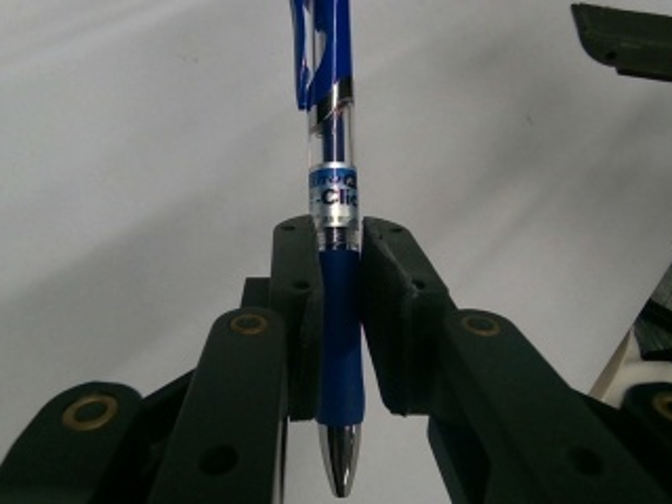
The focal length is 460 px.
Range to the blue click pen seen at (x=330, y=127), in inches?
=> Approx. 3.8 in.
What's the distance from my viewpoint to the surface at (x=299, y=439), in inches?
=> Approx. 6.0 in.
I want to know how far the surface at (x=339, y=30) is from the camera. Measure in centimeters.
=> Approx. 9.6 cm.
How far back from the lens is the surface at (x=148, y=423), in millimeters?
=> Approx. 63 mm.
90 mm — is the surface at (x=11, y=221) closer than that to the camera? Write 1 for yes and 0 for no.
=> 0
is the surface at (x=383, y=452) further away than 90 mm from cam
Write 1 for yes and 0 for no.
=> 1
